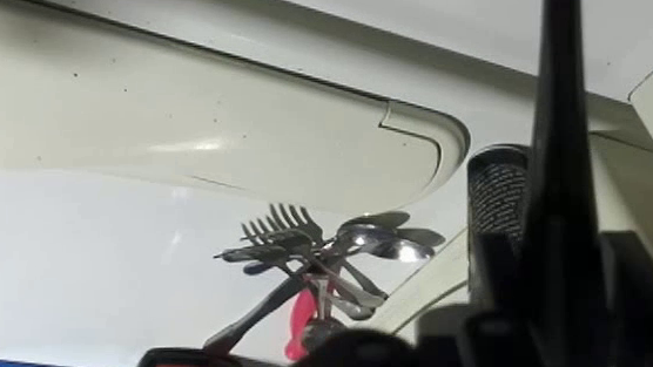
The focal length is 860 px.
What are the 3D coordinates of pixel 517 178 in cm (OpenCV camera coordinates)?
(10.9, -0.3, 48.1)

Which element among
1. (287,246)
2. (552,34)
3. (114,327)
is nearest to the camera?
(552,34)

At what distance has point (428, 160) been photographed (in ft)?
1.625

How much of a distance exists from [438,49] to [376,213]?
14.2 cm

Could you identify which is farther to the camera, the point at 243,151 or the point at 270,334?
the point at 270,334

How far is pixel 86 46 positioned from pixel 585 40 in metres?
0.245

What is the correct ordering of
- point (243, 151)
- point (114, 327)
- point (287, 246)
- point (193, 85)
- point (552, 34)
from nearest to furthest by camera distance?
point (552, 34) → point (193, 85) → point (243, 151) → point (287, 246) → point (114, 327)

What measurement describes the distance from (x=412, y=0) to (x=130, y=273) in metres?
0.328

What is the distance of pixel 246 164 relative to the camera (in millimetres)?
502

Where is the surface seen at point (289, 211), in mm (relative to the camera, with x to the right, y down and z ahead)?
(-23, 18, 552)

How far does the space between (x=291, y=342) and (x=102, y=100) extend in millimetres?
346

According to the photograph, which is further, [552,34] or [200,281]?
[200,281]

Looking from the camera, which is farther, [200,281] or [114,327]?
[114,327]

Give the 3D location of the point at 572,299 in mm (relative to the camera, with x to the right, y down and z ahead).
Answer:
(45, 21, 152)

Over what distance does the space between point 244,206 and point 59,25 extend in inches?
7.04

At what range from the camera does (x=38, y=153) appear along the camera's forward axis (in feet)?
1.583

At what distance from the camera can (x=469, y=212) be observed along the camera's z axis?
1.685 feet

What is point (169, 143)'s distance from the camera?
1.581 ft

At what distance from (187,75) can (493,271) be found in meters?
0.318

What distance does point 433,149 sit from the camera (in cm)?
48.8

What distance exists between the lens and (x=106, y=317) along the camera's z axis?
2.300 ft

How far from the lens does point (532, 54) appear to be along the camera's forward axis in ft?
1.441

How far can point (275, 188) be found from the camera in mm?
522
